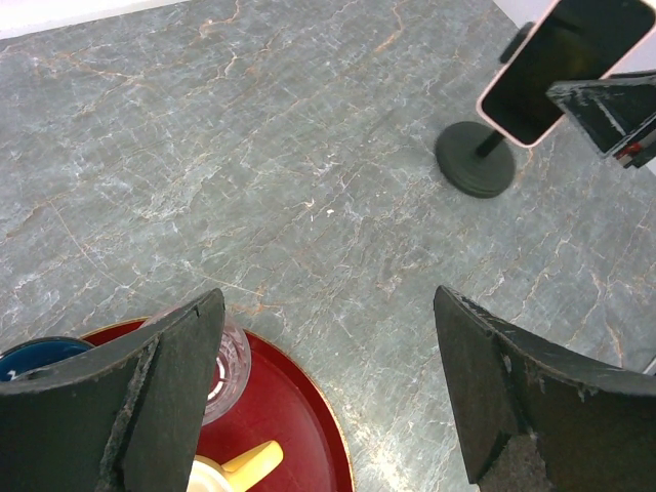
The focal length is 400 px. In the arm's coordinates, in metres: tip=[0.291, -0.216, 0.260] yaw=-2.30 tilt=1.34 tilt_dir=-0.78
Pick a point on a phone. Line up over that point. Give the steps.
Phone: at (581, 38)
Where the gripper would land: (274, 381)
Offset right in the image ≈ 0.218 m
Offset up in the image ≈ 0.250 m
Image right, in the arm's axes = (cos(yaw), sin(yaw)) = (cos(-2.30), sin(-2.30)) = (-0.666, -0.746)
Image up, in the arm's axes = (-sin(yaw), cos(yaw)) = (0.746, -0.666)
Move = offset right × image right + offset up × image up = 0.218 × (-0.666, -0.746) + 0.250 × (0.746, -0.666) = (0.041, -0.329) m
Goal = tip + move = (0.291, -0.216) + (0.041, -0.329) = (0.332, -0.545) m
Distance to move = √(0.041² + (-0.329)²) = 0.332 m
Lined up before the move (within 0.02 m)? 0.332 ≥ 0.02, so no
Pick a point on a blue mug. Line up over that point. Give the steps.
Blue mug: at (39, 353)
Where the gripper would land: (274, 381)
Offset right in the image ≈ -0.161 m
Offset up in the image ≈ 0.003 m
Image right, in the arm's axes = (cos(yaw), sin(yaw)) = (cos(-2.30), sin(-2.30)) = (-0.666, -0.746)
Image up, in the arm's axes = (-sin(yaw), cos(yaw)) = (0.746, -0.666)
Move = offset right × image right + offset up × image up = -0.161 × (-0.666, -0.746) + 0.003 × (0.746, -0.666) = (0.109, 0.118) m
Goal = tip + move = (0.291, -0.216) + (0.109, 0.118) = (0.400, -0.098) m
Distance to move = √(0.109² + 0.118²) = 0.161 m
Lined up before the move (within 0.02 m)? 0.161 ≥ 0.02, so no
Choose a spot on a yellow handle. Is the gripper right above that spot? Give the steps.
Yellow handle: at (244, 470)
Where the gripper would land: (274, 381)
Offset right in the image ≈ -0.022 m
Offset up in the image ≈ -0.065 m
Image right, in the arm's axes = (cos(yaw), sin(yaw)) = (cos(-2.30), sin(-2.30)) = (-0.666, -0.746)
Image up, in the arm's axes = (-sin(yaw), cos(yaw)) = (0.746, -0.666)
Move = offset right × image right + offset up × image up = -0.022 × (-0.666, -0.746) + (-0.065) × (0.746, -0.666) = (-0.034, 0.060) m
Goal = tip + move = (0.291, -0.216) + (-0.034, 0.060) = (0.257, -0.156) m
Distance to move = √((-0.034)² + 0.060²) = 0.069 m
Lined up (within 0.02 m)? 0.069 ≥ 0.02, so no
